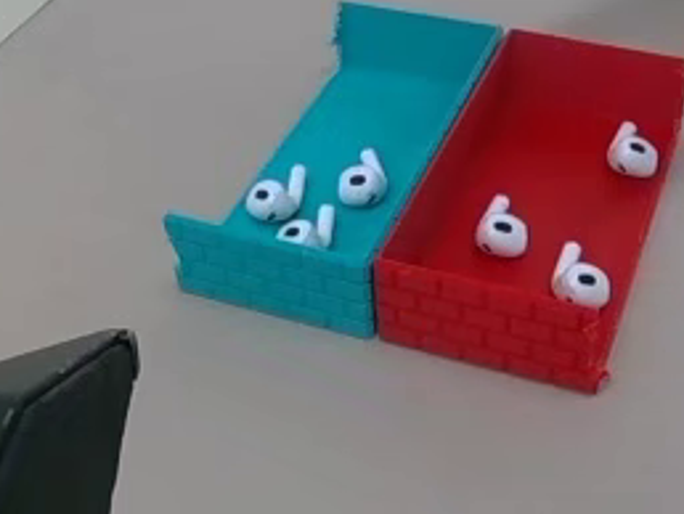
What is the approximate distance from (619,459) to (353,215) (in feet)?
0.434

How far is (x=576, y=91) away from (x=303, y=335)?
15.4 centimetres

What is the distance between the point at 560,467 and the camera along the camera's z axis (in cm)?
29.0

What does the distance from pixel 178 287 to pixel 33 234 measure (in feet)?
0.217

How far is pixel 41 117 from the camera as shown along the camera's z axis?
43.9cm

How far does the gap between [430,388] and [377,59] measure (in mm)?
170

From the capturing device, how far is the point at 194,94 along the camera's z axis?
17.46 inches

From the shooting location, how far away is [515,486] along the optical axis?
287 mm

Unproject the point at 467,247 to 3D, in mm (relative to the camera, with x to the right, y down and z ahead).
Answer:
(43, -3, 356)

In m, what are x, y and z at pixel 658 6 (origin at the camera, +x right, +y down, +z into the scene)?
(0.141, -0.112, 0.465)

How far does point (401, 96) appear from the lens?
425 millimetres

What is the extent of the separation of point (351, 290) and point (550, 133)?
0.417 ft

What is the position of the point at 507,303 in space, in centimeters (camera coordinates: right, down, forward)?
(4.8, 1.4, 30.1)

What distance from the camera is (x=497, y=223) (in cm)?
35.0

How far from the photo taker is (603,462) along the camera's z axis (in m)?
0.290

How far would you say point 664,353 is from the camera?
12.54 inches

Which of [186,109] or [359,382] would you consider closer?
[359,382]

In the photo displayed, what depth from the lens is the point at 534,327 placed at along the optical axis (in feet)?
0.994

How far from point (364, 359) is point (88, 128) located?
6.79 inches
